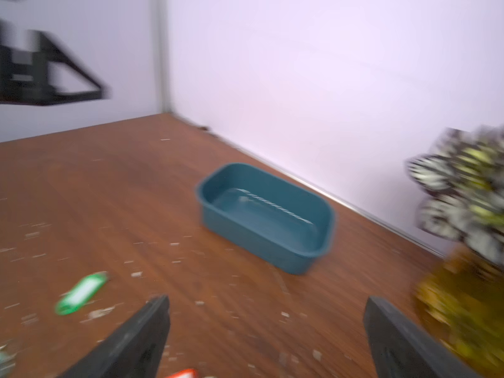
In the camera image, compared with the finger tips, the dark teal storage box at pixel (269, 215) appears higher.
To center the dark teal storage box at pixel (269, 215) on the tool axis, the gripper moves 23 millimeters to the right and 171 millimeters down.
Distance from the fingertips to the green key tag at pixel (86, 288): 309 millimeters.
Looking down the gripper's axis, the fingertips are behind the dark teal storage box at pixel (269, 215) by 335 millimeters.
